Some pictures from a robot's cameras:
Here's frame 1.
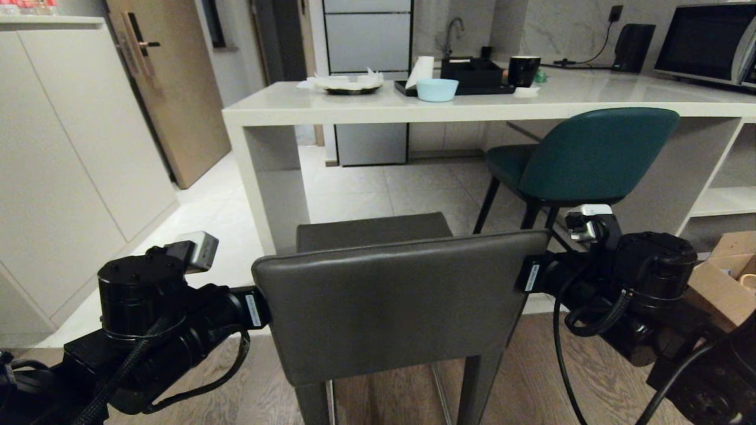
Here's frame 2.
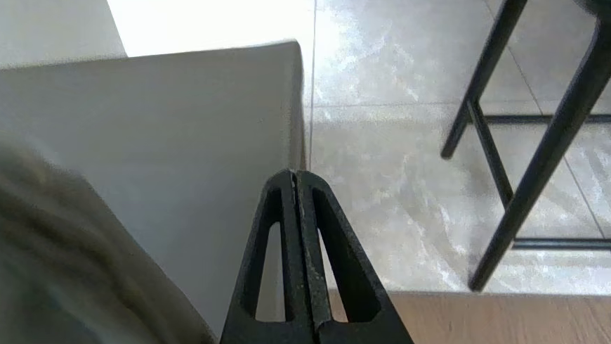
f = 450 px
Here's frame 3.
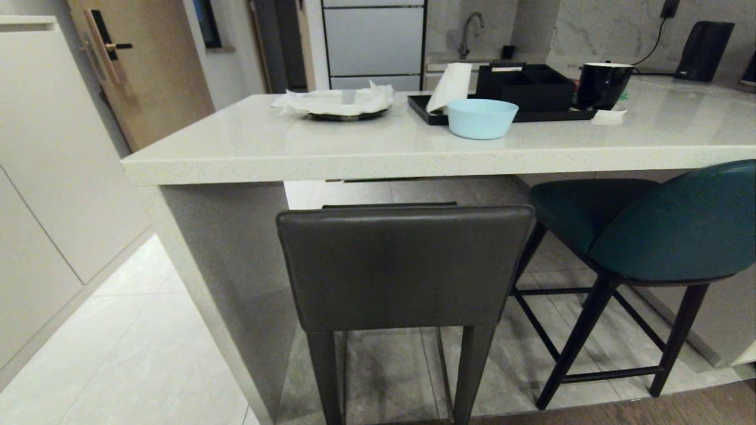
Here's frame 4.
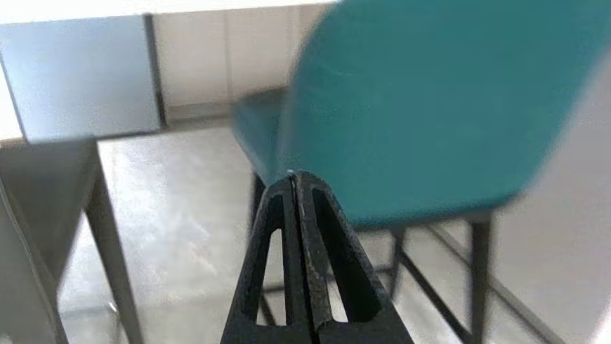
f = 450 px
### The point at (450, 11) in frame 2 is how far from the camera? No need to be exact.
about 1664 millimetres

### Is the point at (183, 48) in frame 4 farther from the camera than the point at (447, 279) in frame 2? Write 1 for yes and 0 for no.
1

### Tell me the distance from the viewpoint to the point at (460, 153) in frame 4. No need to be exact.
about 552 millimetres

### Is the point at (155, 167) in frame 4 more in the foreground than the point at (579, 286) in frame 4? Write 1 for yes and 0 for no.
0

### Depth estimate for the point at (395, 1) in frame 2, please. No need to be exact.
about 1729 millimetres

